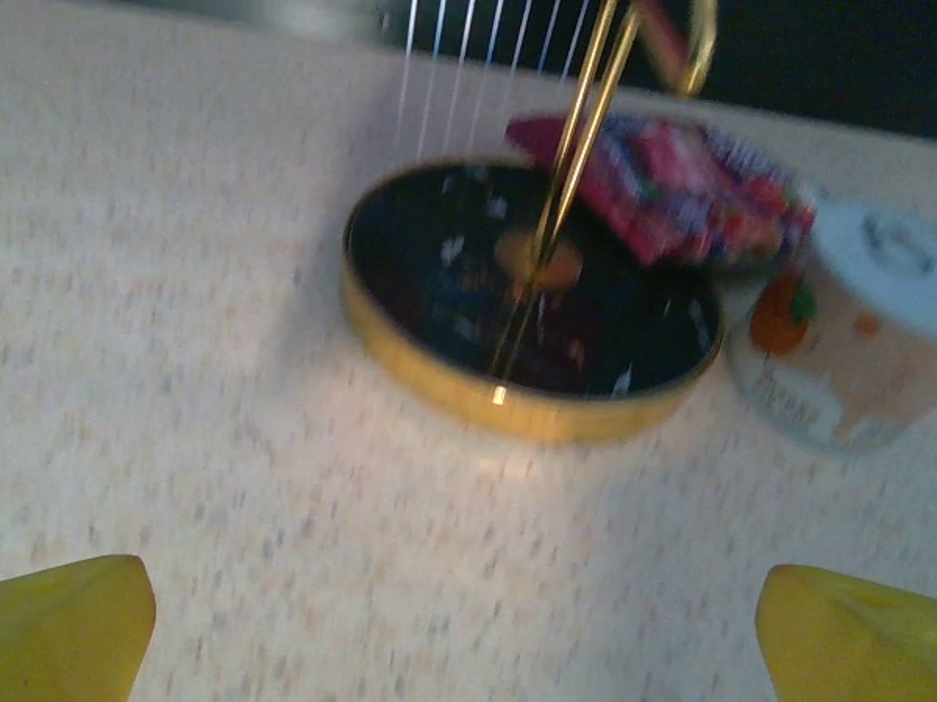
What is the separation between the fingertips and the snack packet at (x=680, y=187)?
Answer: 241 millimeters.
